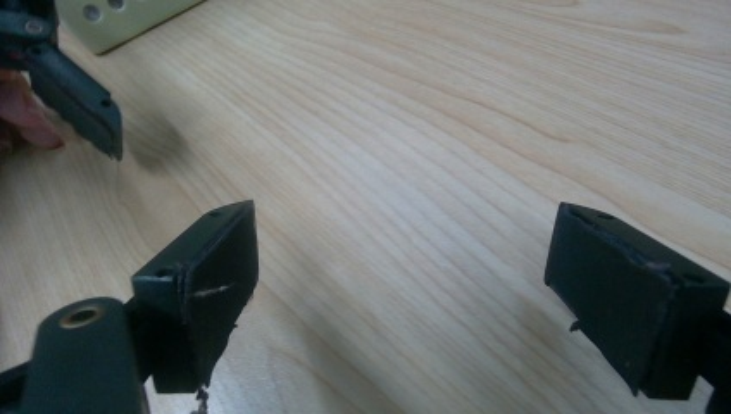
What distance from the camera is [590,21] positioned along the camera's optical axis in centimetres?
18.8

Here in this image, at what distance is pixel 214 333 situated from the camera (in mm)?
73

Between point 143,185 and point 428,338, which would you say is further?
point 143,185

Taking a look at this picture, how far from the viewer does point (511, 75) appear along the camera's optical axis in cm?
17.2

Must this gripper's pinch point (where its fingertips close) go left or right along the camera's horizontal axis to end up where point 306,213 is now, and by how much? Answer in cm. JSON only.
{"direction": "left", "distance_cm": 3.1}

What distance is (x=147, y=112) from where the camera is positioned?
0.624 feet

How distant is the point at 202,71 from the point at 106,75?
62 mm

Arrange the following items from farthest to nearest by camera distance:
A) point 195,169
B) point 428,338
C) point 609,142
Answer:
point 195,169
point 609,142
point 428,338

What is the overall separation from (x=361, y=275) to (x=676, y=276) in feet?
0.27

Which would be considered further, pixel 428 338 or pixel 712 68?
pixel 712 68

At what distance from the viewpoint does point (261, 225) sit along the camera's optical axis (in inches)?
5.57

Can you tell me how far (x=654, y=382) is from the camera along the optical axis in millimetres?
65

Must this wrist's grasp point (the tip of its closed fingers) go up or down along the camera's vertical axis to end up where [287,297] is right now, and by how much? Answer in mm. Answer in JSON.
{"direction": "down", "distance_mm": 23}

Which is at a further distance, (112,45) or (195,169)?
(112,45)

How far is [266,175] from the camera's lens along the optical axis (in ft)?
0.51

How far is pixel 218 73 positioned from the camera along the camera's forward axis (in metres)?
0.20

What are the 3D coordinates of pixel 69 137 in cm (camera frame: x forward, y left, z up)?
(18.6, 14.8, 3.5)

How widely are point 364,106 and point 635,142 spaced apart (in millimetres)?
110

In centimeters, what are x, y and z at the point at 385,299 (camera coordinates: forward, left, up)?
(11.9, -0.6, -2.9)

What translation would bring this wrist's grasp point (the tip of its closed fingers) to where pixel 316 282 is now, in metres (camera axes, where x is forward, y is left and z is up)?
(0.013, 0.025, -0.019)

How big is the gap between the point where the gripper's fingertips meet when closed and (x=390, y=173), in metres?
0.04

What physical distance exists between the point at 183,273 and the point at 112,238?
108mm

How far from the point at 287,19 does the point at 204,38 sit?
0.05 meters

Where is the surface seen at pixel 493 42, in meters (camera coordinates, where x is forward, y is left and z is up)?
(0.188, -0.065, 0.083)

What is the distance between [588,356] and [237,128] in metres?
0.16

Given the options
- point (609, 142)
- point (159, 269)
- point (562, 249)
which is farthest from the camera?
point (609, 142)

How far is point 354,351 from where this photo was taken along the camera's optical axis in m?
0.11
